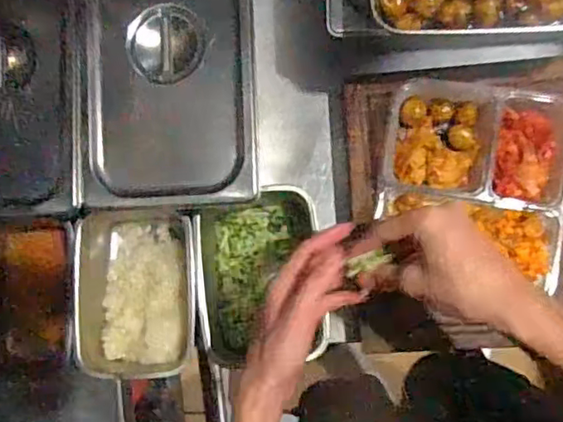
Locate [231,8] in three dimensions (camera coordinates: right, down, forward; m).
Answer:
(-0.049, -0.196, 0.570)

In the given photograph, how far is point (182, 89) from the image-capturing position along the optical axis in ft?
1.891

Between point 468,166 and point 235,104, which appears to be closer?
point 235,104

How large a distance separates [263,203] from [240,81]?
0.606ft

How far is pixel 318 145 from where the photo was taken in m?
0.708

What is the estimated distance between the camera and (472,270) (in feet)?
1.412

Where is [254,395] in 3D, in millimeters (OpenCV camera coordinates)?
(-22, 146, 466)

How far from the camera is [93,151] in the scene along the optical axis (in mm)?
575

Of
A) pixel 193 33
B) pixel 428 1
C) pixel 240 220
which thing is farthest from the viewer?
pixel 240 220

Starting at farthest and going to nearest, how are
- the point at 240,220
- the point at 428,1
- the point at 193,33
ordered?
1. the point at 240,220
2. the point at 193,33
3. the point at 428,1

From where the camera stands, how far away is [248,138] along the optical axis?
554mm

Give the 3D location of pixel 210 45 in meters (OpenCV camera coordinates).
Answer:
(-0.070, -0.161, 0.571)

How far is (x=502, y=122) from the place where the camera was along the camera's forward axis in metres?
0.621

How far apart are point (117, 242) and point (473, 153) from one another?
0.422 meters

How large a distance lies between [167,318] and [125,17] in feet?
1.076

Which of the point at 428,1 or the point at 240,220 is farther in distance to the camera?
the point at 240,220

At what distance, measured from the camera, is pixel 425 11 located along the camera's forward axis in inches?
20.69

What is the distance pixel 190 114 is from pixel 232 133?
0.159 feet

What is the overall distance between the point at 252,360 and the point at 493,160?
0.331 metres

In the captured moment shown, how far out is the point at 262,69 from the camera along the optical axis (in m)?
0.700

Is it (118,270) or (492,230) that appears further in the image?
(118,270)

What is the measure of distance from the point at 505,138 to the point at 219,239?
1.091ft

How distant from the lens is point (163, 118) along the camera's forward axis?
578 millimetres
